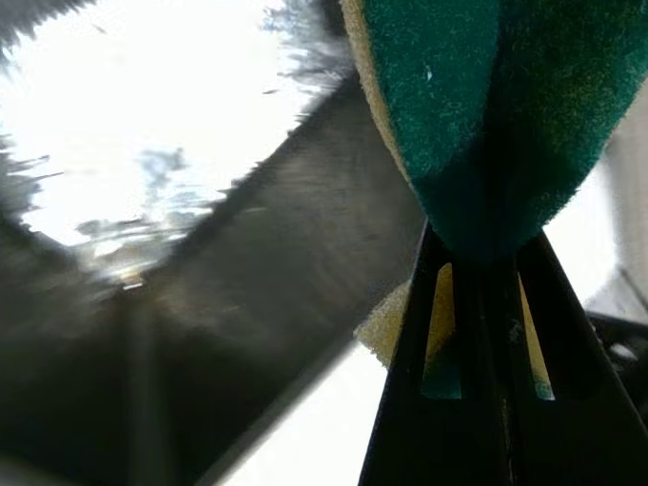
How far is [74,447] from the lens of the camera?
1.054 feet

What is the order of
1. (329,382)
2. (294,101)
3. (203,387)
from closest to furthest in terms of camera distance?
(329,382)
(203,387)
(294,101)

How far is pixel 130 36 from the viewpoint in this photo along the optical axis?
1.419 ft

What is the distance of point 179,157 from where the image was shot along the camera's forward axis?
1.526 ft

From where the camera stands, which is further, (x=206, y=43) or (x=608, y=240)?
(x=206, y=43)

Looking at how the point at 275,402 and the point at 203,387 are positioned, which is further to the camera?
the point at 203,387

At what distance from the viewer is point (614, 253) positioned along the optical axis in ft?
1.077

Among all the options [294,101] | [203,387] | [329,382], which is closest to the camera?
[329,382]

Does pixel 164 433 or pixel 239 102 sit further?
pixel 239 102

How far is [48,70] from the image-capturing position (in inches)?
16.82

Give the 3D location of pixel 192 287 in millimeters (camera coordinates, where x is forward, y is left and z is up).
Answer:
(490, 96, -34)

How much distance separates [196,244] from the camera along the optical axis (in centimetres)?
48.9

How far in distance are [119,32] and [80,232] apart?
13.9 centimetres

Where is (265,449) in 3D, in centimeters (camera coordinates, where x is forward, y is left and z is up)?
(31.0, 2.7, -10.0)

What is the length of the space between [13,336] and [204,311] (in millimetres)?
137

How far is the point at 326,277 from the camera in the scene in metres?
0.472

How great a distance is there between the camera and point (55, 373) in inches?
14.54

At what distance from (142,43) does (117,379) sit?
0.716 ft

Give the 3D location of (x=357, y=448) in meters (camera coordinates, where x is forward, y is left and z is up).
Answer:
(0.329, -0.018, -0.108)

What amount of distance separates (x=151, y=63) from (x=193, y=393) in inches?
8.72

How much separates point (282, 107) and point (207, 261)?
128mm

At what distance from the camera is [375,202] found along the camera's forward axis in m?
0.474

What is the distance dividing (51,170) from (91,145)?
0.030 m
